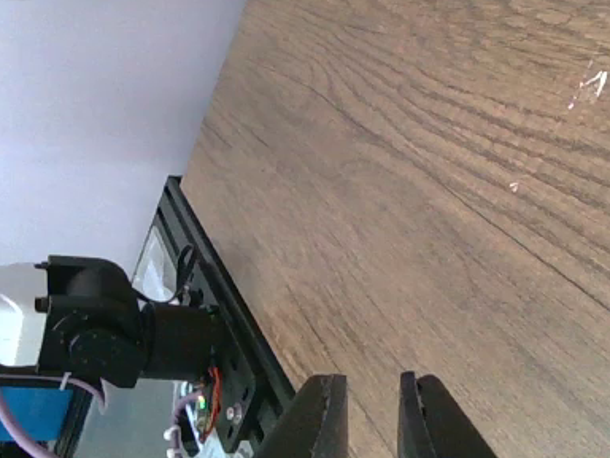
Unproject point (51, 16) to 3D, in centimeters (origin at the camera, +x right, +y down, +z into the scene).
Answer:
(-27.3, -23.0, 67.9)

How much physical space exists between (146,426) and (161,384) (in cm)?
5.2

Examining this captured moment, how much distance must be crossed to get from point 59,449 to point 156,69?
0.635 m

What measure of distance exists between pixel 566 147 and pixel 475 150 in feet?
0.194

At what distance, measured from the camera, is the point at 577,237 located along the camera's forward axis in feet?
0.857

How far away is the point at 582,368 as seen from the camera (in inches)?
9.82

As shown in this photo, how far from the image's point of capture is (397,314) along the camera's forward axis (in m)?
0.359

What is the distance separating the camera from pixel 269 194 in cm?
53.9

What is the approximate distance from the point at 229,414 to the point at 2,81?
1.480ft

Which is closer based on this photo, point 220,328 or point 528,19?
point 528,19

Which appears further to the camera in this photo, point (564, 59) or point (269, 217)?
point (269, 217)

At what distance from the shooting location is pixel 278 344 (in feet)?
1.564

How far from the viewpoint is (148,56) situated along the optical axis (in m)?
0.731

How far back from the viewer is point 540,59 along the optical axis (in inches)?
11.63

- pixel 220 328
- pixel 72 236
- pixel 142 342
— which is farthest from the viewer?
pixel 72 236

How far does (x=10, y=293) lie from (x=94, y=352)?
0.236 ft

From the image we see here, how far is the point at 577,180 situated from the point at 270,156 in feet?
1.066

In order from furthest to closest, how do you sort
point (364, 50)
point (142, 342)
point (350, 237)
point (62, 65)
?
1. point (62, 65)
2. point (142, 342)
3. point (364, 50)
4. point (350, 237)

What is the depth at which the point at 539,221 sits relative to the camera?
280 mm

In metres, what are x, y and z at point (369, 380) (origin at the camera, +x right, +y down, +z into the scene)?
(0.039, 0.090, 0.373)

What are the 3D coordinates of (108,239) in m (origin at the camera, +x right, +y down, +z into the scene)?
(-0.249, 0.012, 0.822)

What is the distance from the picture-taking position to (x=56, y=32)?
2.255 ft

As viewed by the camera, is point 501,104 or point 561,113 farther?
point 501,104
